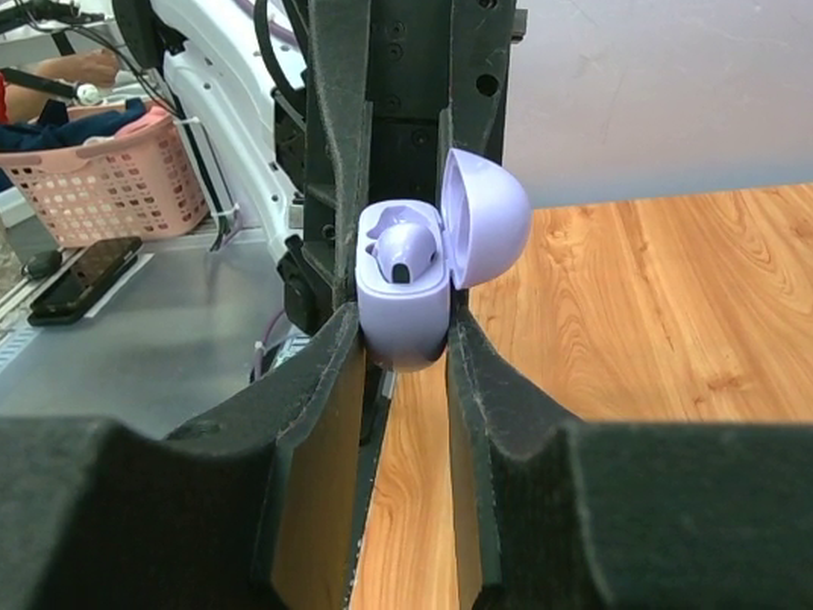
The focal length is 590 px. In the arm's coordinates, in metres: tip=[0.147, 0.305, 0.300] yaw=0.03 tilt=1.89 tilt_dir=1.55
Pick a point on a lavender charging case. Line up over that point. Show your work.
Lavender charging case: at (422, 252)
Going straight down, the gripper lands at: (406, 319)
Offset right in the picture ≈ 0.009 m
Offset up in the picture ≈ -0.014 m (as if seen from straight overhead; perspective puts the point's pixel above the landing spot)
Picture right, in the arm's axes = (cos(yaw), sin(yaw)) = (cos(0.03), sin(0.03)) = (1.000, 0.030)
Picture up, in the arm's axes = (-sin(yaw), cos(yaw)) = (-0.030, 1.000)
Move = offset right · picture right + offset up · picture up = 0.009 · (1.000, 0.030) + (-0.014) · (-0.030, 1.000) = (0.009, -0.014) m
New position = tip + move = (0.147, 0.305) + (0.009, -0.014) = (0.156, 0.291) m
Length of the move = √(0.009² + (-0.014)²) = 0.017 m
Lined up to begin with (within 0.02 m)? 0.017 < 0.02, so yes
